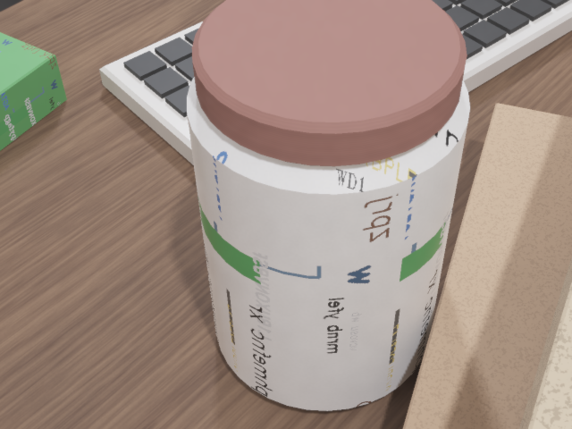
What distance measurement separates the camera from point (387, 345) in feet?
0.915

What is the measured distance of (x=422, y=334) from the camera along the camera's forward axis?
11.65 inches

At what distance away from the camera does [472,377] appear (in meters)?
0.272

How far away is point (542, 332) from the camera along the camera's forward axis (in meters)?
0.284

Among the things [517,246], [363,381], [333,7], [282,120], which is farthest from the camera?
[517,246]

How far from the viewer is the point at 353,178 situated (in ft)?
0.725

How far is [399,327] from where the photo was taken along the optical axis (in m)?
0.275

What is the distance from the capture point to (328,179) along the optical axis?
0.221 meters

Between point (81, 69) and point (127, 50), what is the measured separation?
0.028m

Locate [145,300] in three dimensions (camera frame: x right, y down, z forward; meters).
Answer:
(-0.058, 0.035, 0.342)

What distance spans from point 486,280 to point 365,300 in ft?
0.214

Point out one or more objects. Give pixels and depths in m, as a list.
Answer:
- jar [326, 188]: 0.221 m

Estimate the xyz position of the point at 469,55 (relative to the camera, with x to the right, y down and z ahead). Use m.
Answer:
(0.094, -0.082, 0.430)

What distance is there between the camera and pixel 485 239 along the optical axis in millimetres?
314

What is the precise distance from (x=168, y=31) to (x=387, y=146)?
0.954ft

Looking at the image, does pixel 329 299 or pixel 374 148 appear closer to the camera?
pixel 374 148

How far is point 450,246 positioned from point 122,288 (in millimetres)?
140

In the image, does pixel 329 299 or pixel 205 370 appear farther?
pixel 205 370
